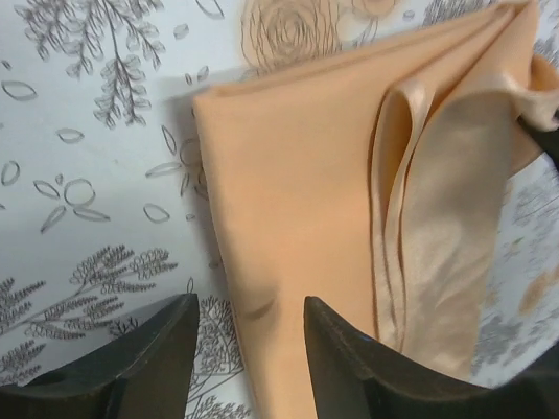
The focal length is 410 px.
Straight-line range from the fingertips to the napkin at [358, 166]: 0.07 m.
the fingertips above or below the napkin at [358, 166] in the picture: Below.
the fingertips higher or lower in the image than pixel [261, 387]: Higher.
